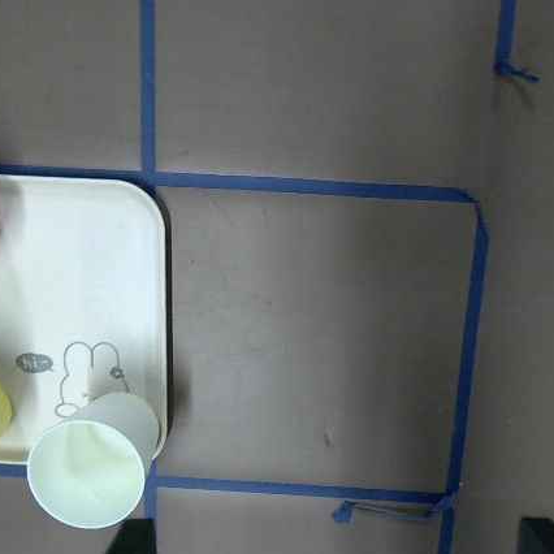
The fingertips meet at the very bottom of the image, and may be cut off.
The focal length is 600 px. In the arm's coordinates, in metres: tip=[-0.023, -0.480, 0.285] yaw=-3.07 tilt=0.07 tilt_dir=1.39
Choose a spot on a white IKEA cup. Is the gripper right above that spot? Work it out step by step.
White IKEA cup: pixel (89, 464)
Spot straight below the gripper: (322, 320)
Gap right in the picture ≈ -0.177 m
Gap up in the picture ≈ -0.104 m
Picture right, in the arm's axes = (cos(yaw), sin(yaw)) = (cos(-3.07), sin(-3.07)) = (-0.997, -0.072)
Picture up, in the arm's axes = (-sin(yaw), cos(yaw)) = (0.072, -0.997)
Move = gap right × picture right + gap up × picture up = -0.177 × (-0.997, -0.072) + (-0.104) × (0.072, -0.997) = (0.169, 0.116) m
New position = tip + move = (-0.023, -0.480) + (0.169, 0.116) = (0.146, -0.364) m
Length of the move = √(0.169² + 0.116²) = 0.205 m
Lined up (within 0.02 m)? 0.205 ≥ 0.02, so no
